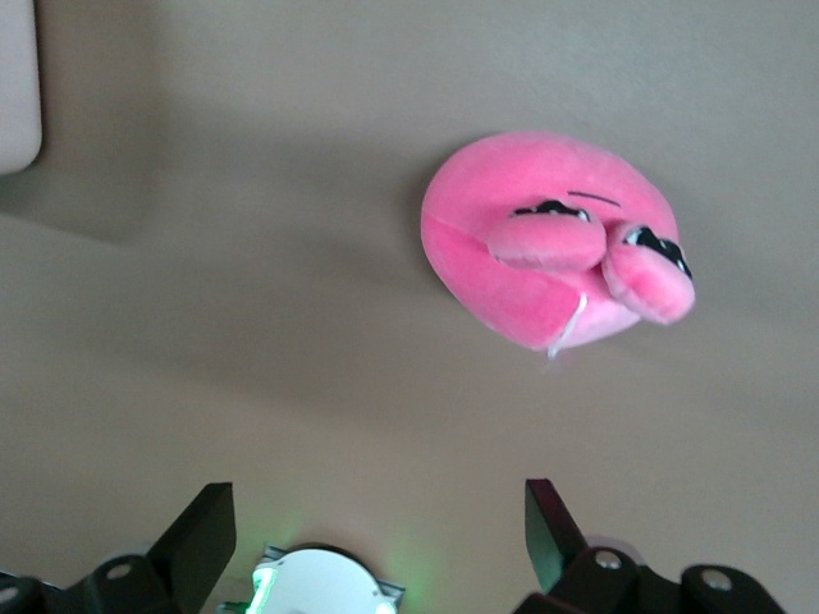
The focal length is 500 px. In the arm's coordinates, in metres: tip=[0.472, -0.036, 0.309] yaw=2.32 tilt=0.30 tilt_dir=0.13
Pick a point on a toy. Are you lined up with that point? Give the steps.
Toy: pixel (547, 236)
Where the gripper would land: (446, 285)
Offset right in the picture ≈ 0.059 m
Offset up in the picture ≈ 0.059 m
Picture right, in the arm's axes = (cos(yaw), sin(yaw)) = (cos(2.32), sin(2.32)) = (-0.681, 0.732)
Picture up, in the arm's axes = (-sin(yaw), cos(yaw)) = (-0.732, -0.681)
Move = offset right · picture right + offset up · picture up = 0.059 · (-0.681, 0.732) + 0.059 · (-0.732, -0.681) = (-0.083, 0.003) m
Target = tip + move = (0.472, -0.036) + (-0.083, 0.003) = (0.389, -0.033) m
Distance to move = √((-0.083)² + 0.003²) = 0.083 m
Lined up (within 0.02 m)? 0.083 ≥ 0.02, so no
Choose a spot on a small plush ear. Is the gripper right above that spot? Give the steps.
Small plush ear: pixel (646, 274)
Where the gripper would land: (446, 285)
Offset right in the picture ≈ 0.112 m
Offset up in the picture ≈ 0.039 m
Picture right, in the arm's axes = (cos(yaw), sin(yaw)) = (cos(2.32), sin(2.32)) = (-0.681, 0.732)
Picture up, in the arm's axes = (-sin(yaw), cos(yaw)) = (-0.732, -0.681)
Move = offset right · picture right + offset up · picture up = 0.112 · (-0.681, 0.732) + 0.039 · (-0.732, -0.681) = (-0.105, 0.055) m
Target = tip + move = (0.472, -0.036) + (-0.105, 0.055) = (0.367, 0.019) m
Distance to move = √((-0.105)² + 0.055²) = 0.119 m
Lined up (within 0.02 m)? 0.119 ≥ 0.02, so no
